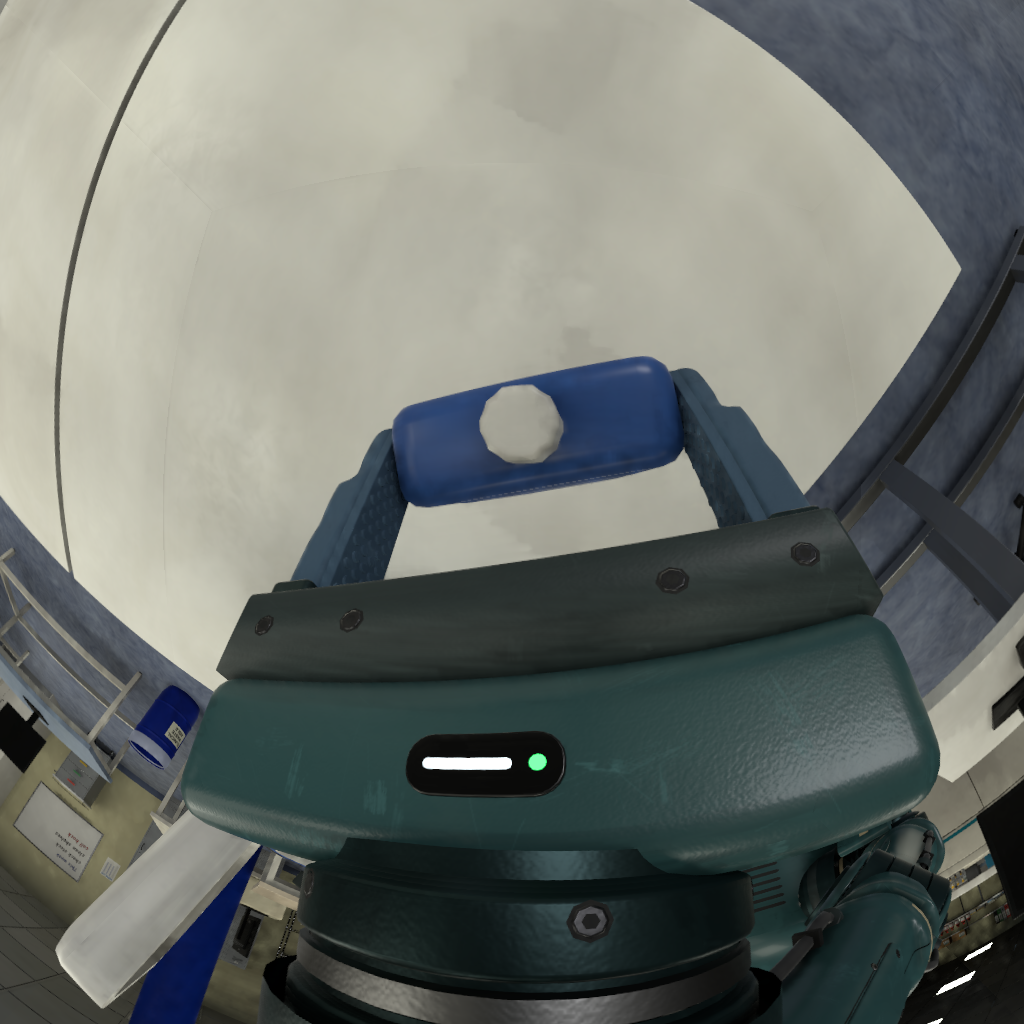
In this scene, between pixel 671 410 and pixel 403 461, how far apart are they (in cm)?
8.2

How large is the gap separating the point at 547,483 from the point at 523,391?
0.031m

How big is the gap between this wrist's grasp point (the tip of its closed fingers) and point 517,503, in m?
0.313

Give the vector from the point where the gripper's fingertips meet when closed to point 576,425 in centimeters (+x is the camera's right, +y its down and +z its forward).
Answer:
(1.0, 0.7, -2.7)

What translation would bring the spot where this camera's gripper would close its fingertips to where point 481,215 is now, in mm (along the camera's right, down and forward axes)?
(-35, -230, 182)

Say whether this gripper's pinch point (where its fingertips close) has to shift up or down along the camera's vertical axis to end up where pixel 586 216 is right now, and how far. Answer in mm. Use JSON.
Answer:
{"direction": "up", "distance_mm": 225}

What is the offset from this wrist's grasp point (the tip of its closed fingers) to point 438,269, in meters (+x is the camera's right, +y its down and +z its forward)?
(-0.074, -0.188, 0.208)

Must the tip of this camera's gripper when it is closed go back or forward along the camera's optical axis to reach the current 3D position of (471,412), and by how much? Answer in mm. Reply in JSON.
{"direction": "back", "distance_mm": 22}

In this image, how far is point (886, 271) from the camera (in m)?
0.292

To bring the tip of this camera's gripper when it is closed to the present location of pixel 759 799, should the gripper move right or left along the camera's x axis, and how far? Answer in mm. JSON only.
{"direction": "right", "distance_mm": 17}

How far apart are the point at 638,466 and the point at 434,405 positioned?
6.3cm

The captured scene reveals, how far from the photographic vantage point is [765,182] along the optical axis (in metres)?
0.280

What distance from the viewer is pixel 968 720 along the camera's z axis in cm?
53.1

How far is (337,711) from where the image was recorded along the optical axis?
0.055m

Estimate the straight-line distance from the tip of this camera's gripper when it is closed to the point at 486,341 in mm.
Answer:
270

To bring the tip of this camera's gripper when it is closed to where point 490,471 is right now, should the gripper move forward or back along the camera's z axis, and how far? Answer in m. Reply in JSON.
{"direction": "back", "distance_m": 0.021}

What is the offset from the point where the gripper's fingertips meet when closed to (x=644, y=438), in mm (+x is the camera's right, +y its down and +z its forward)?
(29, 11, -31)

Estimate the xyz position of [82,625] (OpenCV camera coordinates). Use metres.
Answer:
(-3.130, 0.827, 2.083)

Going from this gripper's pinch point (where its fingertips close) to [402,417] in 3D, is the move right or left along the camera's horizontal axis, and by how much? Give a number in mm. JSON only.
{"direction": "left", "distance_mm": 42}

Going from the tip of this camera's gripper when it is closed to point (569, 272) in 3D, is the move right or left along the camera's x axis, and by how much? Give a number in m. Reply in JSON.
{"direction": "right", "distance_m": 0.042}
